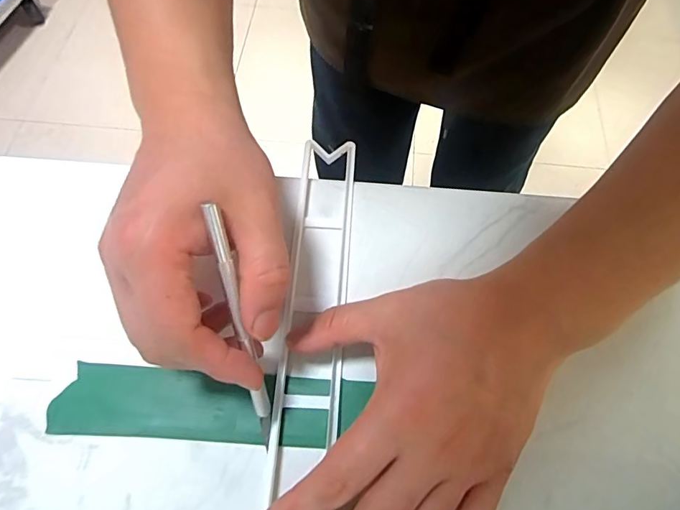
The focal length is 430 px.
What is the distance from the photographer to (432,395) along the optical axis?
0.197 metres

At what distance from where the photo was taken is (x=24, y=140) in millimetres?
1413

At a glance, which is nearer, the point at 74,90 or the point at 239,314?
the point at 239,314

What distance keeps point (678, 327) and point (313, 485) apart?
233 millimetres

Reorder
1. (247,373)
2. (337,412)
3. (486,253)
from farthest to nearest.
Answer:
(486,253) > (337,412) > (247,373)

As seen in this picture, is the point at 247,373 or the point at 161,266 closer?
the point at 161,266

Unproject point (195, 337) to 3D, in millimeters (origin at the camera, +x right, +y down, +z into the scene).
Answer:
(-61, 35, 192)

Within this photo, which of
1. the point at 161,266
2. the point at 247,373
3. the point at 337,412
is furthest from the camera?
the point at 337,412

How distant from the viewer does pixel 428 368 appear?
201 mm

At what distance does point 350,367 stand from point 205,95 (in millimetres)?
165

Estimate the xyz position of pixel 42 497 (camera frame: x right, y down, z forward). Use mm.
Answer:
(-151, 124, 237)

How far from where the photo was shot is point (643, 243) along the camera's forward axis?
0.623ft

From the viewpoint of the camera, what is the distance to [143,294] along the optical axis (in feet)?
0.616

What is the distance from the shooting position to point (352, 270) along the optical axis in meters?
0.278

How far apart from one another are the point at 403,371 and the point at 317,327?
0.056m

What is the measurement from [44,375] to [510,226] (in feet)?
0.975

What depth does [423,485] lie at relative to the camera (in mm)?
195

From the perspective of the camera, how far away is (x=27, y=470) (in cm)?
24.2

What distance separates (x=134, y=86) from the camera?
238 mm

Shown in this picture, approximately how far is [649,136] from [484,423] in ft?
0.568

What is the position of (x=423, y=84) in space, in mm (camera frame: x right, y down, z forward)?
(99, -202, 504)

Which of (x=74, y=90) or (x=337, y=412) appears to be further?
(x=74, y=90)

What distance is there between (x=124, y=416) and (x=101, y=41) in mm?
1774
